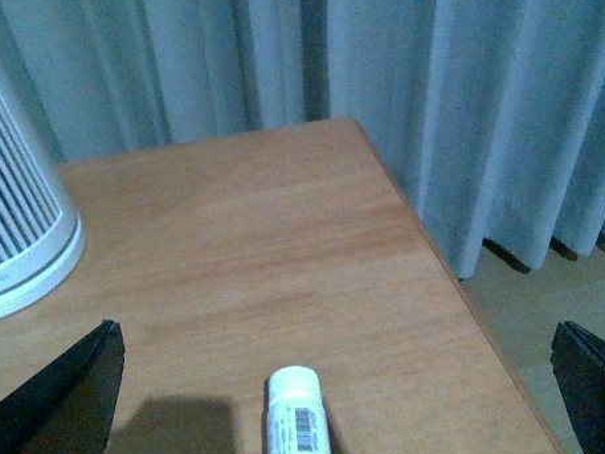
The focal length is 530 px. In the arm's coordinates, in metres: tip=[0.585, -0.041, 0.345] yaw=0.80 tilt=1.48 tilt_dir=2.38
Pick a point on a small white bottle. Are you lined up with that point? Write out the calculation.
Small white bottle: at (301, 433)
Spot straight below the gripper: below the picture
Offset right in the picture: about -0.018 m
Offset up in the picture: about 0.069 m
Picture right, in the arm's axes = (cos(yaw), sin(yaw)) = (cos(0.80), sin(0.80)) = (0.697, 0.717)
Picture up, in the arm's axes = (-sin(yaw), cos(yaw)) = (-0.717, 0.697)
Move = offset right * picture right + offset up * picture up = -0.018 * (0.697, 0.717) + 0.069 * (-0.717, 0.697) = (-0.062, 0.035) m
New position = tip + move = (0.585, -0.041) + (-0.062, 0.035) = (0.523, -0.006) m
Length of the move = sqrt((-0.062)^2 + 0.035^2) = 0.071 m
Lined up (within 0.02 m)? 0.071 >= 0.02, so no
